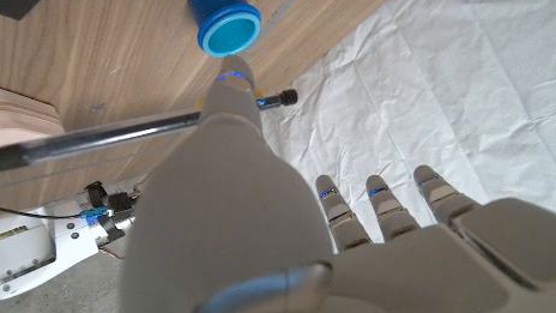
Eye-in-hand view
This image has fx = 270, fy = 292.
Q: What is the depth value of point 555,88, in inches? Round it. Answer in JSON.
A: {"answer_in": 16}
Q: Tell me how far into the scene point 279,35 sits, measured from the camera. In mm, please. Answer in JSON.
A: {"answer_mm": 505}
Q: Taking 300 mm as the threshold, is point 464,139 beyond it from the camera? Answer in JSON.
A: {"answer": true}
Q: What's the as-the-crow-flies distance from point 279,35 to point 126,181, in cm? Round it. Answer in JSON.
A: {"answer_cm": 69}
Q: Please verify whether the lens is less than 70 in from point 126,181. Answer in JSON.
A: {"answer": true}
